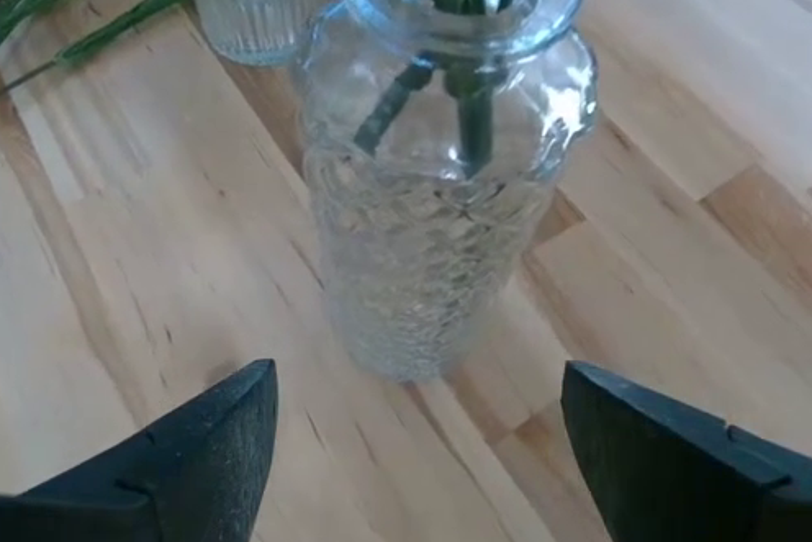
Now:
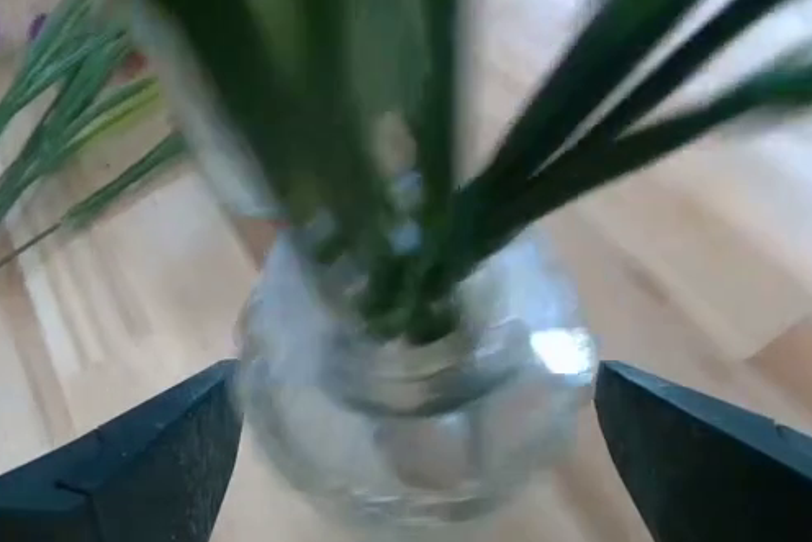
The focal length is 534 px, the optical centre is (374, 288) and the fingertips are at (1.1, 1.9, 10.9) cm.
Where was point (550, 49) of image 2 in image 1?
out of view
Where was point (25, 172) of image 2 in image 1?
[14, 8]
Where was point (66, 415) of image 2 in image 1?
[70, 235]
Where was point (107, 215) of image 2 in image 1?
[101, 60]
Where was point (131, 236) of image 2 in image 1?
[128, 80]
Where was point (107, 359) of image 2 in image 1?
[108, 187]
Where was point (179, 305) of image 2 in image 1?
[179, 141]
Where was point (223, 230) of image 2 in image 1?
[224, 78]
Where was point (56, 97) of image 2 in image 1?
out of view
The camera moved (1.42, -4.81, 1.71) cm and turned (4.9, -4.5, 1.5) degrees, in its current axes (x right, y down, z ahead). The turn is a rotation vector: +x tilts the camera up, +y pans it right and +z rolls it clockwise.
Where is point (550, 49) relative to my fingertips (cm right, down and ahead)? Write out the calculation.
Same point in image 1: out of view, so can't triangulate
Depth ≈ 28.1 cm
Right of the camera = (x - centre x) × depth / focal length = (550 - 374) × 28.1 / 534 = 9.3 cm
Down from the camera = (y - centre y) × depth / focal length = (49 - 288) × 28.1 / 534 = -12.6 cm
From the fingertips = (right, down, depth) - fingertips = (9.3, -12.6, 28.1) - (1.1, 1.9, 10.9) = (8.2, -14.5, 17.2) cm
Is that point where the fingertips would close? no
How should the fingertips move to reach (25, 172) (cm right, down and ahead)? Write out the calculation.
Same point in image 1: (14, 8)
Lens distortion: small
With the camera's turn undone = (14, 8) rotated by (-4.9, 4.5, -1.5) degrees = (78, 83)
Shift in y = 83 - 172 = -89 px
Pixels from centre = 83 - 288 = -205 px
Depth = (focal length × move down - pixels from centre × move ahead) / shift = (534 × (-4.81) - (-205) × 1.71) / (-89) = (-2568.54 - (-350.55)) / (-89) = -2217.99 / (-89) = 24.9 cm
Right of the camera ≈ -16.5 cm
Down from the camera ≈ -5.5 cm
From the fingertips = (right, down, depth) - fingertips = (-16.5, -5.5, 24.9) - (1.1, 1.9, 10.9) = (-17.6, -7.4, 14.0) cm
Is that point where the fingertips would close? no
